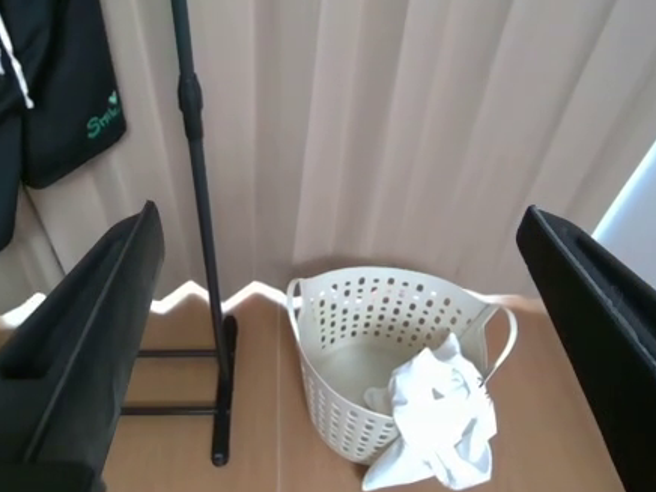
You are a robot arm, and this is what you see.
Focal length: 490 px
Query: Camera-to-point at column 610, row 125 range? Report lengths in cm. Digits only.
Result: 110.3
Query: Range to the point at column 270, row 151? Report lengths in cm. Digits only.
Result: 112.7
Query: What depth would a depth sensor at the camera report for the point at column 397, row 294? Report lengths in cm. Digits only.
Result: 121.8
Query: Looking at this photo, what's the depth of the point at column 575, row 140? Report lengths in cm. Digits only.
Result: 112.7
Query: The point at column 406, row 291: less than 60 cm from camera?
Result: nope
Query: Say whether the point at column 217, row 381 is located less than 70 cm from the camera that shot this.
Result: nope
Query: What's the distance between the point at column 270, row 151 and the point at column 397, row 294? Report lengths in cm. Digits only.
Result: 47.1
